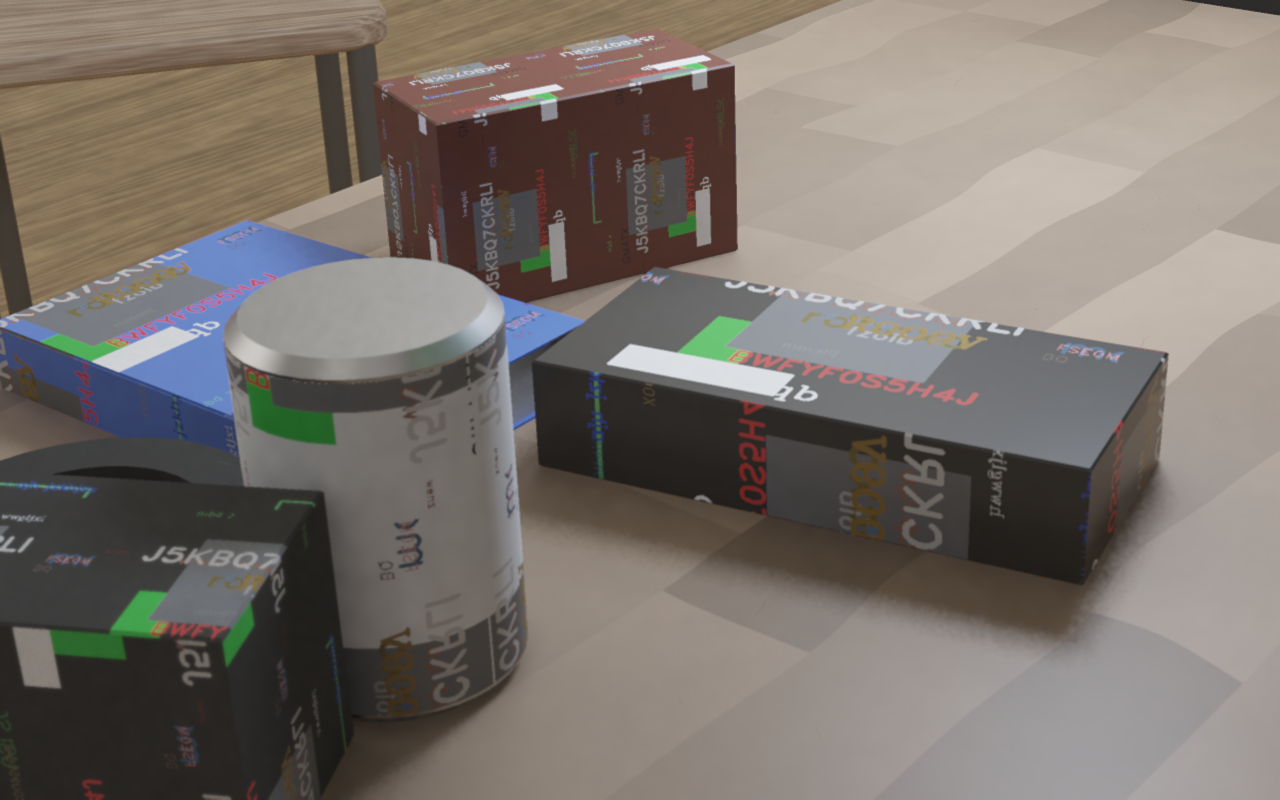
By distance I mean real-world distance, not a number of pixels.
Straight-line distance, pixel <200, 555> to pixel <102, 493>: 45 mm.
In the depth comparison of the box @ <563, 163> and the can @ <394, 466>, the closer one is the can.
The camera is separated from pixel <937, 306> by 779 mm.
